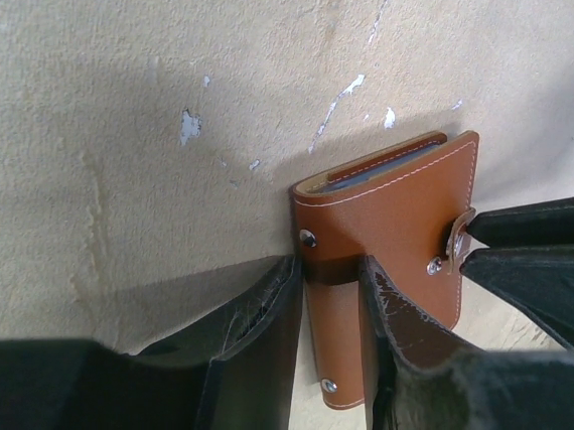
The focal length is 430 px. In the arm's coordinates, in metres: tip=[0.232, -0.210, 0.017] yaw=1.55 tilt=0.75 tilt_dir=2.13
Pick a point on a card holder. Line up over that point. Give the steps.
Card holder: at (382, 207)
Going straight down, the gripper lands at: (329, 265)
Gap right in the picture ≈ 0.019 m
Gap up in the picture ≈ 0.018 m
Picture right, in the arm's axes = (cos(yaw), sin(yaw)) = (cos(1.55), sin(1.55)) = (0.021, 1.000)
Picture up, in the arm's axes = (-sin(yaw), cos(yaw)) = (-1.000, 0.021)
Move = gap right * picture right + gap up * picture up = 0.019 * (0.021, 1.000) + 0.018 * (-1.000, 0.021) = (-0.018, 0.019) m
New position = tip + move = (0.232, -0.210) + (-0.018, 0.019) = (0.214, -0.191) m
Distance to move = sqrt((-0.018)^2 + 0.019^2) = 0.026 m
Lined up already (within 0.02 m)? 0.026 >= 0.02, so no
